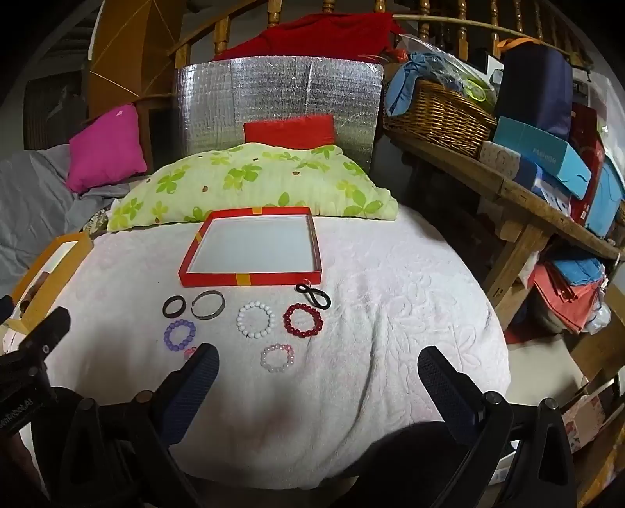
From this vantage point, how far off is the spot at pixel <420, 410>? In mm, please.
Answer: 277 millimetres.
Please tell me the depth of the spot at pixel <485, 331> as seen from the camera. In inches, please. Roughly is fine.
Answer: 15 inches.
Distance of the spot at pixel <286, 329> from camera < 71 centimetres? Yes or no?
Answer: Yes.
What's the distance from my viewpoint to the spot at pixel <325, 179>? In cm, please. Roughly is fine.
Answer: 62 centimetres.
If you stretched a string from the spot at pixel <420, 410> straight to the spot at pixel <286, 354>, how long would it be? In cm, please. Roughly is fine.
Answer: 21 centimetres.
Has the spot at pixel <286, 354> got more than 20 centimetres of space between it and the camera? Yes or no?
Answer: Yes.
